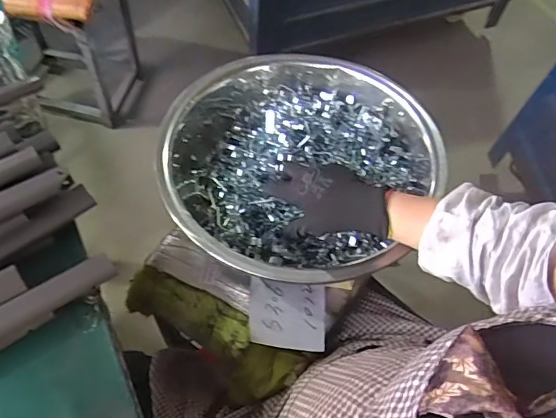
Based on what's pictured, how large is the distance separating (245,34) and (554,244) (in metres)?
1.454

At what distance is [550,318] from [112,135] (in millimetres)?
1505

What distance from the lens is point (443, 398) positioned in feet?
0.773

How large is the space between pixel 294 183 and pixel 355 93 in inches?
11.27

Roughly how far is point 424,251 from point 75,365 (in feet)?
1.209

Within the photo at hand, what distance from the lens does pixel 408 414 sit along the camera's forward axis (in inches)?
10.17

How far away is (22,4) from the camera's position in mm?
1162

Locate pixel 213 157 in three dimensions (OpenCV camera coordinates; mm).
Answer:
(-101, -81, 739)

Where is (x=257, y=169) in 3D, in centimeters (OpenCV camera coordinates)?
(-3.0, -5.7, 67.3)

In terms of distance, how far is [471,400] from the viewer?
0.750 feet

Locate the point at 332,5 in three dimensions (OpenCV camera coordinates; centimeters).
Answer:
(17.9, -66.6, 154.7)

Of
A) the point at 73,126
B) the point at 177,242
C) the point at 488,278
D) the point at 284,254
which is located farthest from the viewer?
the point at 73,126

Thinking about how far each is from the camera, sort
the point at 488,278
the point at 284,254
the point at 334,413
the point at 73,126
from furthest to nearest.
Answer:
the point at 73,126
the point at 284,254
the point at 488,278
the point at 334,413

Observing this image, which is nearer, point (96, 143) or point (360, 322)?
point (360, 322)

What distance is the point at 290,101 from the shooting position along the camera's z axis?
0.734 metres

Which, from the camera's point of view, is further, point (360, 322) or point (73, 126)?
point (73, 126)

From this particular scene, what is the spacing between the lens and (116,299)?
1.266 m

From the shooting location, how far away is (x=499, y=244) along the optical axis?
45.6 centimetres

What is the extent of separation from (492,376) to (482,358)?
0.41 inches

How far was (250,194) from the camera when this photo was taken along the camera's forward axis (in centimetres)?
63.5

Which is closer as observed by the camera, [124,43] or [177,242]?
[177,242]

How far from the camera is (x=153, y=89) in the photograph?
1.760 meters

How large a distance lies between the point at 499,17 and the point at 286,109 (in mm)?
1759
